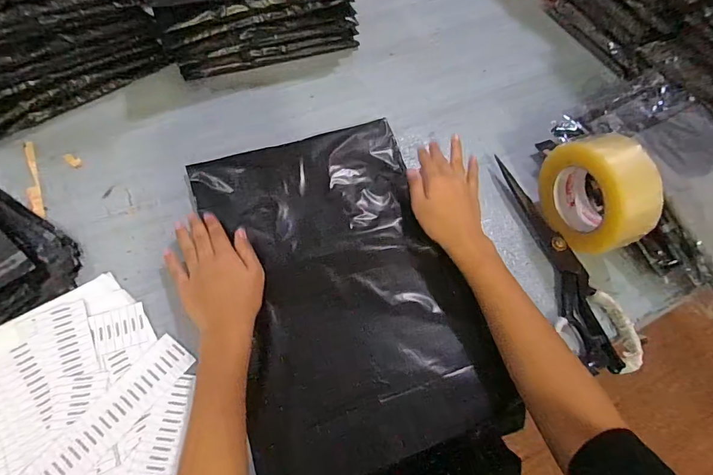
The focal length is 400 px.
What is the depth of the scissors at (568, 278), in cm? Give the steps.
Edges: (494, 158), (641, 342)
Actual size across the line of sight: about 28.5 cm
Apparent size = sqrt((641 - 494)^2 + (342 - 158)^2) = 236 px
Depth = focal length * actual size / apparent size = 400 * 28.5 / 236 = 48.3 cm
